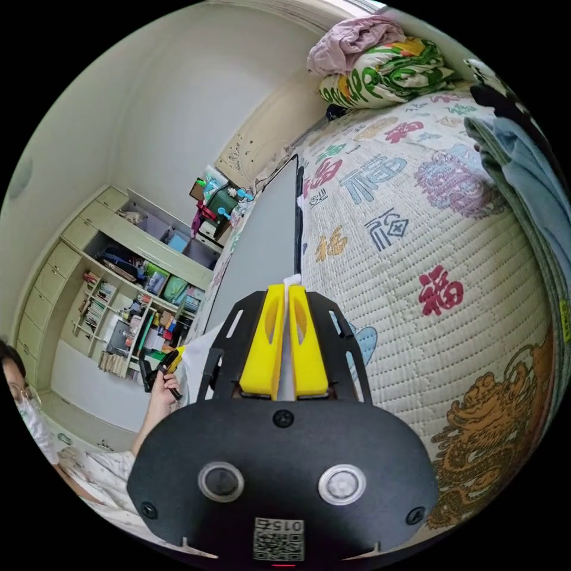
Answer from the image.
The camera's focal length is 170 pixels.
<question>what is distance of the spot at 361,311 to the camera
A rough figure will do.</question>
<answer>Maybe 1 foot.</answer>
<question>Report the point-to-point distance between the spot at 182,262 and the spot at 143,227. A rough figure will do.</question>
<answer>roughly 5 feet</answer>
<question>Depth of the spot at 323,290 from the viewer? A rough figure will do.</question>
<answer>It's roughly 1 foot from the lens.</answer>
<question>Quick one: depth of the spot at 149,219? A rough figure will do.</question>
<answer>11 feet or so.</answer>
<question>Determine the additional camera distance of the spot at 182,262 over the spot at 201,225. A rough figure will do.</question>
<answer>Roughly 2 feet farther from the camera.</answer>
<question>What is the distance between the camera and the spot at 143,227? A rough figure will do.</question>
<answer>It's about 10 feet away.</answer>
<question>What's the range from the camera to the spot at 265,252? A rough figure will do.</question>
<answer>It's roughly 2 feet from the lens.</answer>
